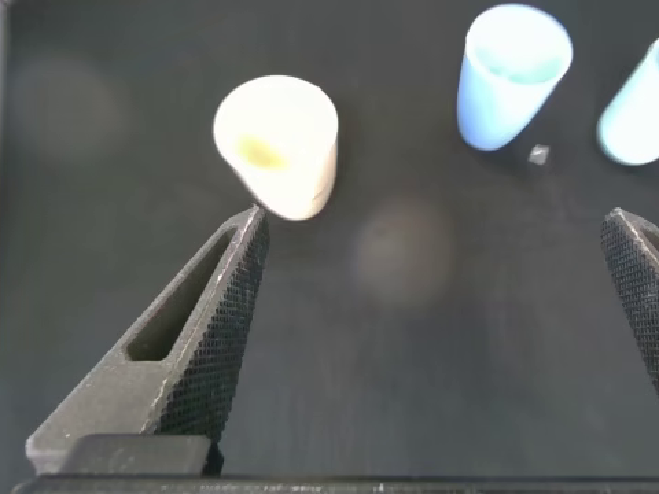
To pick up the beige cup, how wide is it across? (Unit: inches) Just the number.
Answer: 3.0
